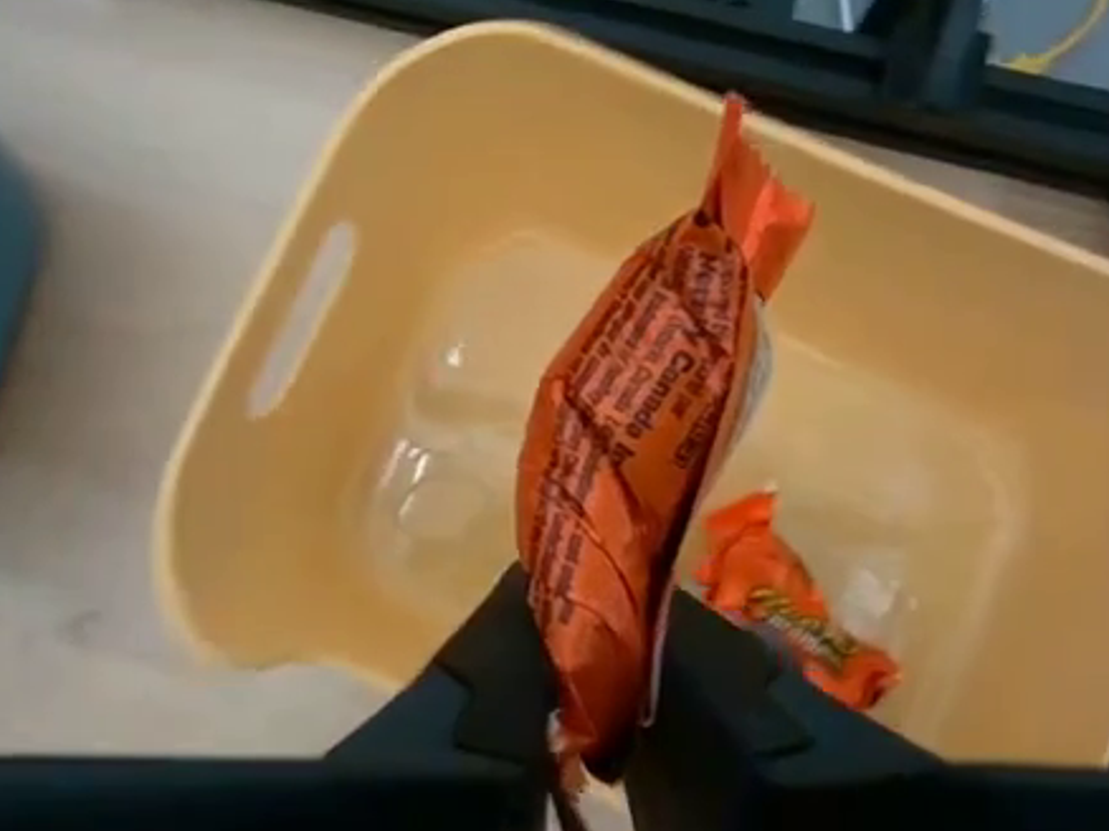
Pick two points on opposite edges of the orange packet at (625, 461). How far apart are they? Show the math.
Real span ≈ 1.8 cm
Endpoints: (527, 428), (702, 488)
Span in the image = √((702 - 527)² + (488 - 428)²) = 185 px
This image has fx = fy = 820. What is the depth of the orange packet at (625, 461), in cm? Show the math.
Depth = focal length · real span / span in the image = 820 · 1.8 / 185 = 8.0 cm
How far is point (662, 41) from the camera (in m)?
0.225
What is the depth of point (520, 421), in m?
0.234
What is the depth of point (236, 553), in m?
0.182
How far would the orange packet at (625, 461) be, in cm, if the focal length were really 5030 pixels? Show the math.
Depth = focal length · real span / span in the image = 5030 · 1.8 / 185 = 48.9 cm
